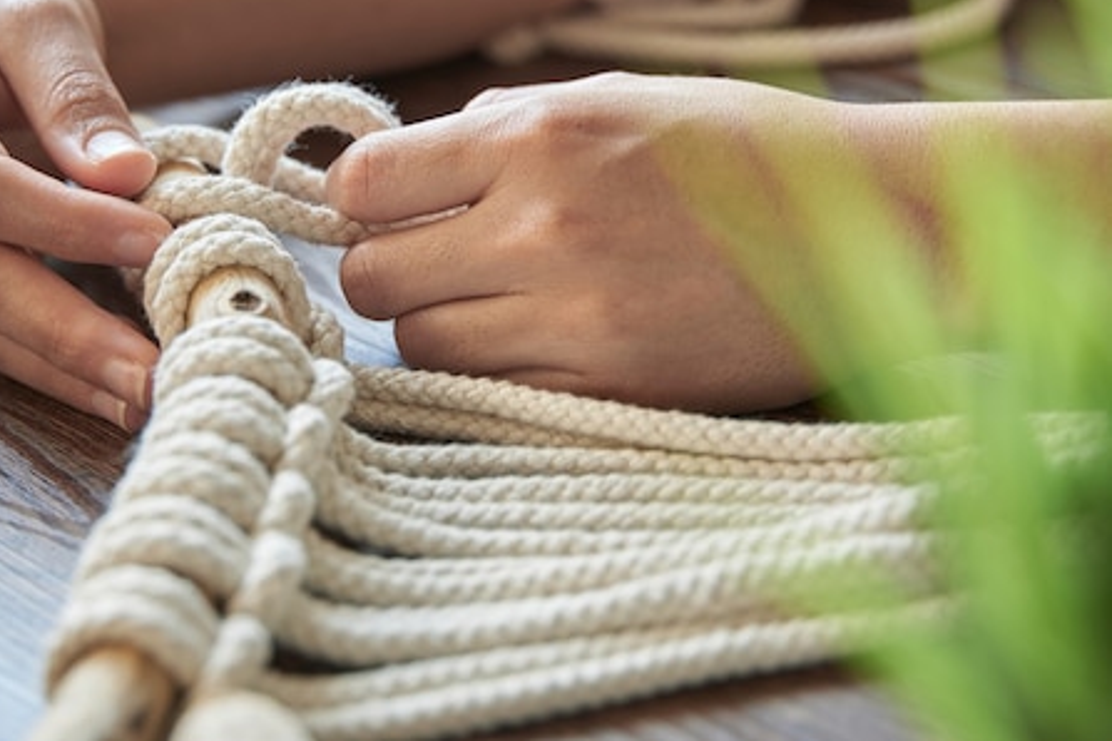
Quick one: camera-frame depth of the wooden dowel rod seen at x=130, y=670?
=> 521mm
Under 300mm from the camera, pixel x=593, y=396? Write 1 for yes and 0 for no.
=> 0
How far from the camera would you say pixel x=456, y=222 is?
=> 632mm
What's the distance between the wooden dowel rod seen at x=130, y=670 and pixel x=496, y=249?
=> 157mm
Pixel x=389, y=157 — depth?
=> 630mm
